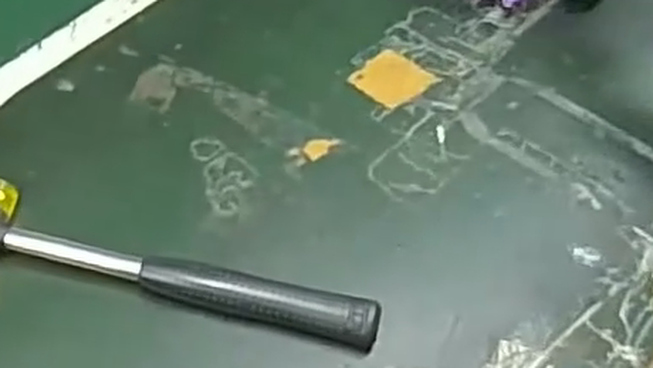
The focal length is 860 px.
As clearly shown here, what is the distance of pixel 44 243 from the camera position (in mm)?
474

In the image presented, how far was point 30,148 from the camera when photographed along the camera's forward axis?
522mm

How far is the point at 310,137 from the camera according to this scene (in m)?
0.550

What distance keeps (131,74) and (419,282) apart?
237mm

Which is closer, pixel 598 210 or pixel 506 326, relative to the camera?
pixel 506 326

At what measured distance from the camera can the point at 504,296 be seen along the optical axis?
1.627 feet

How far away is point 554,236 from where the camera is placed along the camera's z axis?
1.716 feet

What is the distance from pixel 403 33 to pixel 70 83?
236 mm

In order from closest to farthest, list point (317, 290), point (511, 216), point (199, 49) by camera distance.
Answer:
point (317, 290) → point (511, 216) → point (199, 49)

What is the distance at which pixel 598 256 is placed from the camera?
1.684ft

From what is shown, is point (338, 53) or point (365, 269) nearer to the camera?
point (365, 269)

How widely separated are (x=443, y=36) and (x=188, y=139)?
0.663ft

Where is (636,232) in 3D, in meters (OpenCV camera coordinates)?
(0.182, 0.028, 0.527)

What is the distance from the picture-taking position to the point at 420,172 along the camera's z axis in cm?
53.8

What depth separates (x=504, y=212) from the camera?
52.7 cm

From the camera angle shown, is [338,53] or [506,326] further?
[338,53]

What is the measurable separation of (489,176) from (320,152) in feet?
0.345

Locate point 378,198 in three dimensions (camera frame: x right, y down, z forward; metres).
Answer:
(0.031, 0.008, 0.525)

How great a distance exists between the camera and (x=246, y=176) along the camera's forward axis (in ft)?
1.730

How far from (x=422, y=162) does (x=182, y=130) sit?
0.503 ft

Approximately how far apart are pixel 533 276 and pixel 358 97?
161 mm

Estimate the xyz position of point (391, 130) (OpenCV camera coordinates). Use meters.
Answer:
(0.041, -0.035, 0.559)

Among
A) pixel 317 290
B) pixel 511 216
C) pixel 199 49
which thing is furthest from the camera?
pixel 199 49
